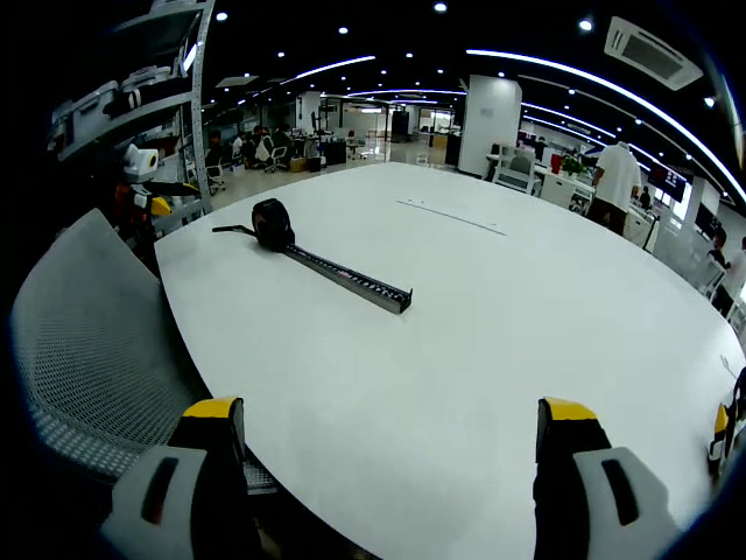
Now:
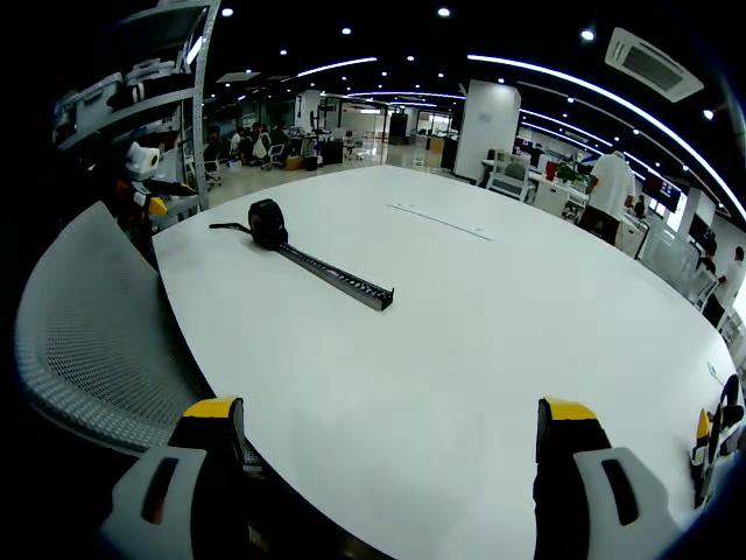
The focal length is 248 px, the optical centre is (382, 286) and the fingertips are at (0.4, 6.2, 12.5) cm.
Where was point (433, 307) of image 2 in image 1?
[451, 307]
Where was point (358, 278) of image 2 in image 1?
[372, 279]
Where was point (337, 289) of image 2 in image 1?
[350, 292]
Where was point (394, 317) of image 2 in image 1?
[411, 319]
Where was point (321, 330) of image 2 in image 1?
[333, 336]
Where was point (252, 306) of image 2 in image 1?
[258, 311]
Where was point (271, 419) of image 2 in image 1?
[275, 423]
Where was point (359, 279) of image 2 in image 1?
[374, 280]
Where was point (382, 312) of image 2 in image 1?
[399, 315]
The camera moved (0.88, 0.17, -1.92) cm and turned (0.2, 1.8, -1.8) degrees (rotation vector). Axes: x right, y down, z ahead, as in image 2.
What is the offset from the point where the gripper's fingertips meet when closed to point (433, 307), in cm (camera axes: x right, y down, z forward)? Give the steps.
Same point in image 1: (451, 307)
Lens distortion: small
Corrected for the turn = (451, 307) rotated by (-0.2, -1.8, 1.8) degrees = (442, 310)
Parallax in x = 442 - 433 = 9 px, too small to triangulate
Estimated depth: about 34.8 cm
Right of the camera = (x - centre x) * depth / focal length = (433 - 382) * 34.8 / 248 = 7.2 cm
Down from the camera = (y - centre y) * depth / focal length = (307 - 286) * 34.8 / 248 = 2.9 cm
From the fingertips = (right, down, depth) - fingertips = (7.2, 2.9, 34.8) - (0.4, 6.2, 12.5) = (6.8, -3.3, 22.3) cm
Between the fingers? no
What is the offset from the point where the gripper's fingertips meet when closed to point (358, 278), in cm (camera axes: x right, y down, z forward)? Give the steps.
Same point in image 1: (372, 279)
Lens distortion: small
Corrected for the turn = (372, 279) rotated by (-0.2, -1.8, 1.8) degrees = (364, 279)
Parallax in x = 364 - 358 = 6 px, too small to triangulate
Estimated depth: about 36.1 cm
Right of the camera = (x - centre x) * depth / focal length = (358 - 382) * 36.1 / 248 = -3.5 cm
Down from the camera = (y - centre y) * depth / focal length = (278 - 286) * 36.1 / 248 = -1.2 cm
From the fingertips = (right, down, depth) - fingertips = (-3.5, -1.2, 36.1) - (0.4, 6.2, 12.5) = (-3.9, -7.4, 23.6) cm
Between the fingers? no
